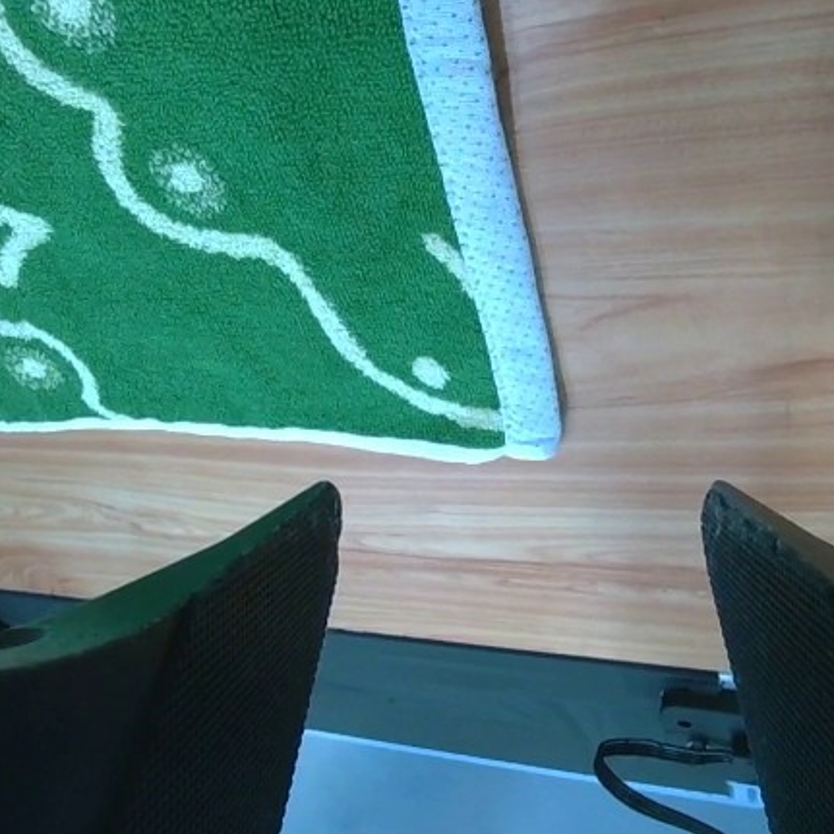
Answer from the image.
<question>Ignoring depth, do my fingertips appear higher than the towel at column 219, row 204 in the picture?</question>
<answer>no</answer>
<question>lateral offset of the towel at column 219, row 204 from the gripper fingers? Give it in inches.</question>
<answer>3.2 inches left</answer>
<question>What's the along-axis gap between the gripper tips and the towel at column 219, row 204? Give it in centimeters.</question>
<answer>8.5 centimeters</answer>
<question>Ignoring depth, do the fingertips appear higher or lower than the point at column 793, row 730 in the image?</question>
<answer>higher</answer>
